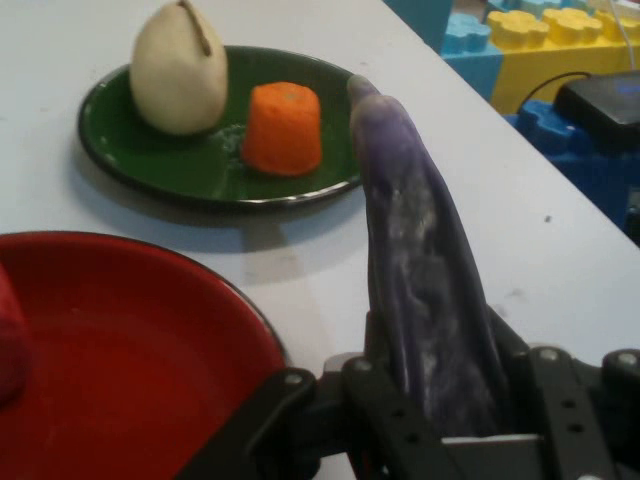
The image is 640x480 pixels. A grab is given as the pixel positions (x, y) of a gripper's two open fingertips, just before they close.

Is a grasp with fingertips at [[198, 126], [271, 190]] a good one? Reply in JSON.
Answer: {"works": false, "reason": "misses"}

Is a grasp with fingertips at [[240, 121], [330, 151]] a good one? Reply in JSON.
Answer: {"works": true}

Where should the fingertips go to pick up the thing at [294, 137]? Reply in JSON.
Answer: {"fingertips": [[229, 132], [332, 141]]}

